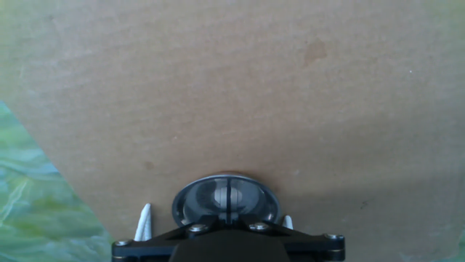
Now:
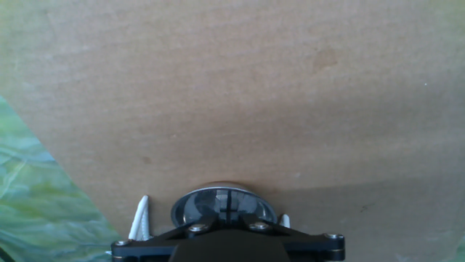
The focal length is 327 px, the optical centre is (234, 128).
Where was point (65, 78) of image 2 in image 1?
[68, 84]
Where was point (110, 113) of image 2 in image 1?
[113, 117]
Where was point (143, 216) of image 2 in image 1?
[146, 226]
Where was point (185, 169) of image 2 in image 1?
[187, 173]
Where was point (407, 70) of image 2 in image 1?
[392, 59]
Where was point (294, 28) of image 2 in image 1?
[285, 23]
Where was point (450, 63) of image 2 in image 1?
[431, 50]
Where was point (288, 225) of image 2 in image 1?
[290, 225]
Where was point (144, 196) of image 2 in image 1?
[147, 205]
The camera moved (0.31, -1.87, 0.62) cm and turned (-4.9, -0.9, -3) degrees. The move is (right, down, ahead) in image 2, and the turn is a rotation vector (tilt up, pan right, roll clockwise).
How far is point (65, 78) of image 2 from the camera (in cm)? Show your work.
In image 1: (68, 84)
Lens distortion: small
Without the rotation = (68, 84) rotated by (4.9, 0.9, 3) degrees = (75, 47)
Shift in y = 47 - 78 = -31 px
Pixels from centre = 47 - 128 = -81 px
Depth = (focal length · move down - pixels from centre · move ahead) / shift = (327 · (-1.87) - (-81) · 0.62) / (-31) = (-611.49 - (-50.22)) / (-31) = -561.27 / (-31) = 18.1 cm
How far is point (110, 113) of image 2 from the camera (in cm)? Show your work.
In image 1: (113, 117)
Lens distortion: small
Without the rotation = (113, 117) rotated by (4.9, 0.9, 3) degrees = (119, 83)
Shift in y = 83 - 113 = -30 px
Pixels from centre = 83 - 128 = -45 px
Depth = (focal length · move down - pixels from centre · move ahead) / shift = (327 · (-1.87) - (-45) · 0.62) / (-30) = (-611.49 - (-27.9)) / (-30) = -583.59 / (-30) = 19.5 cm
